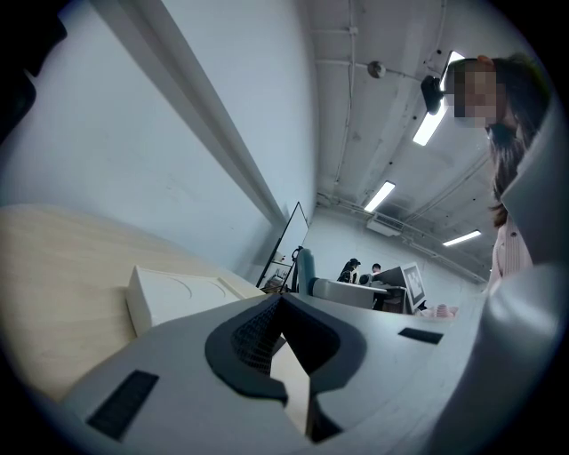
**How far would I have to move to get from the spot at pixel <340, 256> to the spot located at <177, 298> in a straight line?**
411 cm

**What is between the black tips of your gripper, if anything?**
A flat, pale strip

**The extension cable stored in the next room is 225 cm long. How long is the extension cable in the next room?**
225 cm

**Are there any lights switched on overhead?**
Yes, several ceiling lights are on.

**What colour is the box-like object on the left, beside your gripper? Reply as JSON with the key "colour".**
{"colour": "white"}

